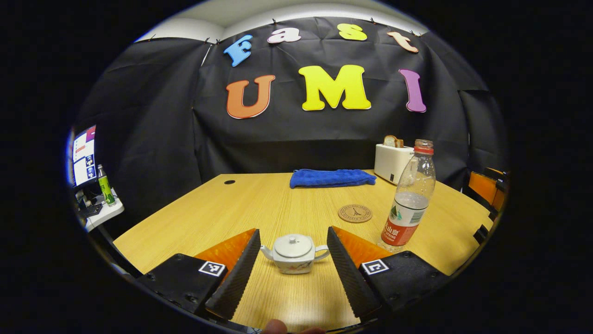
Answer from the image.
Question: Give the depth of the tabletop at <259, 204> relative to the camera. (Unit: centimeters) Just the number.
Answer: 42.0

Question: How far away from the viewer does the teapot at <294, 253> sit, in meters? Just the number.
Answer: 0.156

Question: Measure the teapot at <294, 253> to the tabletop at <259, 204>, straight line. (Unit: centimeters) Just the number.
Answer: 28.5

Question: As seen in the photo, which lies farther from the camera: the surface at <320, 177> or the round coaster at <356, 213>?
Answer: surface at <320, 177>

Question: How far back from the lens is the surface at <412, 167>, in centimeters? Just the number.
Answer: 16.0

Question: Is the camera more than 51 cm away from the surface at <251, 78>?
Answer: yes

